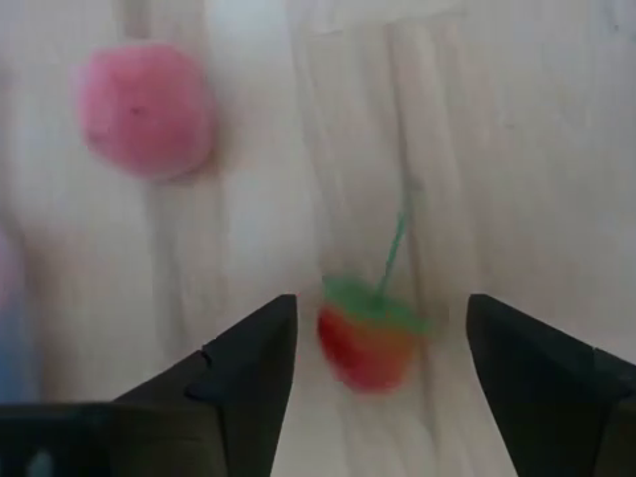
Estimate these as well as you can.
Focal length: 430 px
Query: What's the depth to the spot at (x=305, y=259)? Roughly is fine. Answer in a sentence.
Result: The range from the camera to the spot at (x=305, y=259) is 12 centimetres.
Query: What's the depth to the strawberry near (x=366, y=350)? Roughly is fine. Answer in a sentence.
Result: The range from the camera to the strawberry near (x=366, y=350) is 11 centimetres.
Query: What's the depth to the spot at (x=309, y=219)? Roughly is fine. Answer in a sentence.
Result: The range from the camera to the spot at (x=309, y=219) is 12 centimetres.
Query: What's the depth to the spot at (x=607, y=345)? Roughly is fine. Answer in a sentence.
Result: The range from the camera to the spot at (x=607, y=345) is 11 centimetres.
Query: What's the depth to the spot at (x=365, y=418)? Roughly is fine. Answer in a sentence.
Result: The range from the camera to the spot at (x=365, y=418) is 12 centimetres.
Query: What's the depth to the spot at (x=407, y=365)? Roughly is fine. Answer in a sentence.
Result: The range from the camera to the spot at (x=407, y=365) is 11 centimetres.
